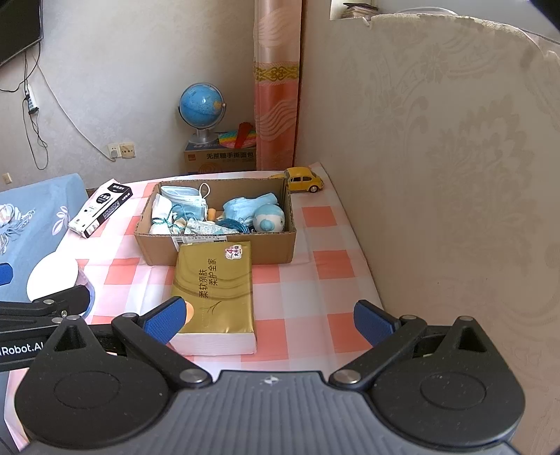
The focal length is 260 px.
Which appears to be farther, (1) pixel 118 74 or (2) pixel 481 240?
(1) pixel 118 74

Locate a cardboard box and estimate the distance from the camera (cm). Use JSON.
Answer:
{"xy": [157, 251], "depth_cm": 34.9}

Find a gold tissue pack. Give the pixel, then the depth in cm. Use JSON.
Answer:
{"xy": [213, 298], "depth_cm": 27.1}

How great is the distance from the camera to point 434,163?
0.724ft

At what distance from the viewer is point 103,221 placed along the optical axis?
1.471 ft

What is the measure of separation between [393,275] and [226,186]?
298mm

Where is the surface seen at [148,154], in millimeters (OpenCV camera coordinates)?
(-689, -478, 1279)

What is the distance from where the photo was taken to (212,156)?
1.093 meters

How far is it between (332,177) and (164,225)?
0.364m

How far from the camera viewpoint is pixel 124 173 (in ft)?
4.364

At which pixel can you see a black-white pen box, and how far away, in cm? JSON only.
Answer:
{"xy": [102, 208], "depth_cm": 45.2}

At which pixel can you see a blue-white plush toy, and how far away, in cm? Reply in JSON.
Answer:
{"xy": [268, 217], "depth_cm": 36.1}

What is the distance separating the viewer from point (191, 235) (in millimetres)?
333

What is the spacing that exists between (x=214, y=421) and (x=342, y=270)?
0.355 metres

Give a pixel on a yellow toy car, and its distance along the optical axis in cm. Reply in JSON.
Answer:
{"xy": [303, 179], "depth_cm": 50.6}

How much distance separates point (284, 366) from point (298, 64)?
86.1cm

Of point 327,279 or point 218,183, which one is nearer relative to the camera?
point 327,279

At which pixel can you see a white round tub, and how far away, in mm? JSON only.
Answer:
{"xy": [52, 276], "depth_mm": 266}

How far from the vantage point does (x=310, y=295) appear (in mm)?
344

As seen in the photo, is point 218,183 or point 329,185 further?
point 329,185

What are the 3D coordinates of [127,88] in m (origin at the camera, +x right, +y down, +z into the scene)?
(-0.729, -0.763, 1.002)

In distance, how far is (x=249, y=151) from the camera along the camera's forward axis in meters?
1.079

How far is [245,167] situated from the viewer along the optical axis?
114.1cm
